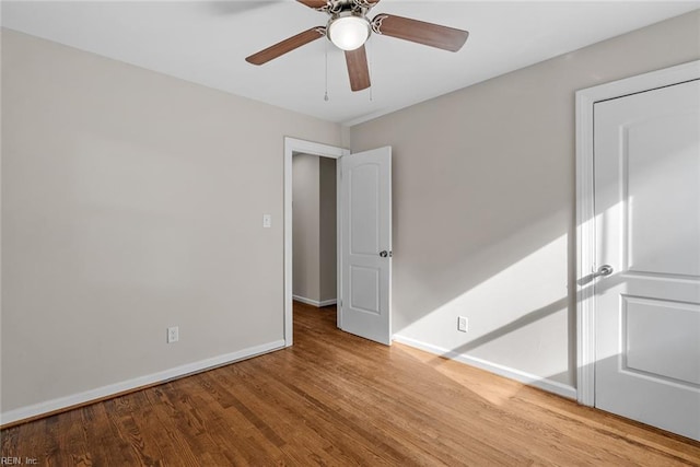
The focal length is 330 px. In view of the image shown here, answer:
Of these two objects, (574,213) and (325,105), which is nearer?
(574,213)

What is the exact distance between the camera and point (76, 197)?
7.50ft

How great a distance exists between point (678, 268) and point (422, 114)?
2.25 meters

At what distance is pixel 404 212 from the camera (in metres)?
3.46

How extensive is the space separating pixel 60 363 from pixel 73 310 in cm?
35

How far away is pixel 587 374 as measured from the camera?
2254 millimetres

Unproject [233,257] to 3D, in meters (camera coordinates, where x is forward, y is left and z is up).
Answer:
(3.06, 1.07, -0.22)

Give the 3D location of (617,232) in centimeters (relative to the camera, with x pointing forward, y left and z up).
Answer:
(214, -172, 1)

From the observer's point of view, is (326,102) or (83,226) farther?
(326,102)

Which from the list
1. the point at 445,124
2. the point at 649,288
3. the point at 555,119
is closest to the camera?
the point at 649,288

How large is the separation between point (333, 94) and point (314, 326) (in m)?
2.64

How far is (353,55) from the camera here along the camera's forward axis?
178cm

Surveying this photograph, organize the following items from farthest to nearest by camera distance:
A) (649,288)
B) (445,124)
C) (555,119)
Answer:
(445,124), (555,119), (649,288)

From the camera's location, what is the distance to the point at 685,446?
1.83 m

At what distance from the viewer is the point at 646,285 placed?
6.72 ft

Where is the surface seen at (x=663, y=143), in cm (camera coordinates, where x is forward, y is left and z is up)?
(198, -187, 54)

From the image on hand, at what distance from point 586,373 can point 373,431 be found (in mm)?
1510

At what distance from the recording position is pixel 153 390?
251 cm

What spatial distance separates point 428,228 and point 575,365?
5.14 ft

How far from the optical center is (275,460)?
1751 mm

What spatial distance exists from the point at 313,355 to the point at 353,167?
2033mm

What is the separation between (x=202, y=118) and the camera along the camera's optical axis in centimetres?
288

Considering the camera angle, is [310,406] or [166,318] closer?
[310,406]
